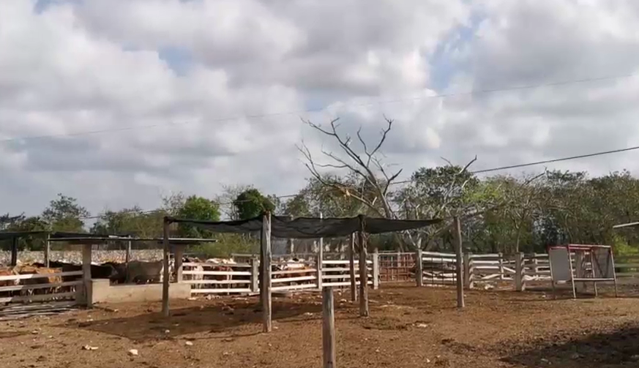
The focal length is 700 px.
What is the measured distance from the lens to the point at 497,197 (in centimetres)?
3625

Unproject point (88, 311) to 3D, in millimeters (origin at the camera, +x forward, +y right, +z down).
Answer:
(16099, -5355, 2958)

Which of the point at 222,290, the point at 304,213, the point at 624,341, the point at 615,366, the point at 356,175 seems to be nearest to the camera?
the point at 615,366

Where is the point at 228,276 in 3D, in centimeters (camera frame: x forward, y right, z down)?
(2057, -267, 270)

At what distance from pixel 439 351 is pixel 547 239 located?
125ft

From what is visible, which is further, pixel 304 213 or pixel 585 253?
pixel 304 213

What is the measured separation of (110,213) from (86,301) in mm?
36521

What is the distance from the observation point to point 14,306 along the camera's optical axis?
54.0ft

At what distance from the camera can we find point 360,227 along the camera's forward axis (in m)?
15.2

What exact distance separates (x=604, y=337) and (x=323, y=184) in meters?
23.6

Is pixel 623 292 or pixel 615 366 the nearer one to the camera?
pixel 615 366

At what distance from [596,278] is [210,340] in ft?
39.7

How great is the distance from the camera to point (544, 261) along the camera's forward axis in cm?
2320

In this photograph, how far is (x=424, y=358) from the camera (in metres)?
9.75

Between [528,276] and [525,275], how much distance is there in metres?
0.45

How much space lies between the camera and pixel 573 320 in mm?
13403

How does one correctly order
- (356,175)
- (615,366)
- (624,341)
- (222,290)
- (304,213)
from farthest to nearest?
1. (304,213)
2. (356,175)
3. (222,290)
4. (624,341)
5. (615,366)

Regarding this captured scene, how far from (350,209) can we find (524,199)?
9.17 metres

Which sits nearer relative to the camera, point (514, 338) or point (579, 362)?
point (579, 362)

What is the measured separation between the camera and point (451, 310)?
51.3 ft

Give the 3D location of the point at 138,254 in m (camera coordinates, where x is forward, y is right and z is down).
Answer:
(41.49, -10.81, 4.20)

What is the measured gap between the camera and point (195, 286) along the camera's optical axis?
64.8ft

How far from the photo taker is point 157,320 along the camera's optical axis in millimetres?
14370
